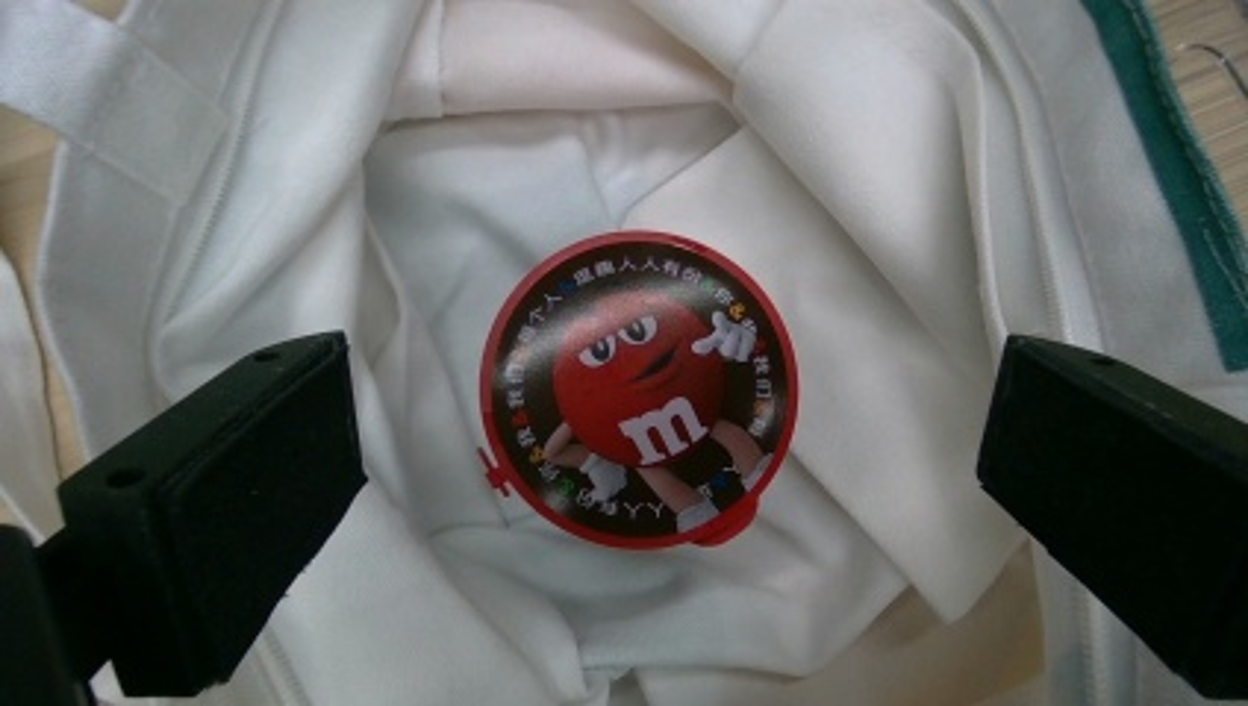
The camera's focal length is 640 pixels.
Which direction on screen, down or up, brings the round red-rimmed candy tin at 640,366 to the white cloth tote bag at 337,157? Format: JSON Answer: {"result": "up"}
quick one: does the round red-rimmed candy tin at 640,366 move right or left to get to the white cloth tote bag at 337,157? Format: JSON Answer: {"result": "left"}
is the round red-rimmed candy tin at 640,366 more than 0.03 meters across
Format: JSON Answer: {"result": true}
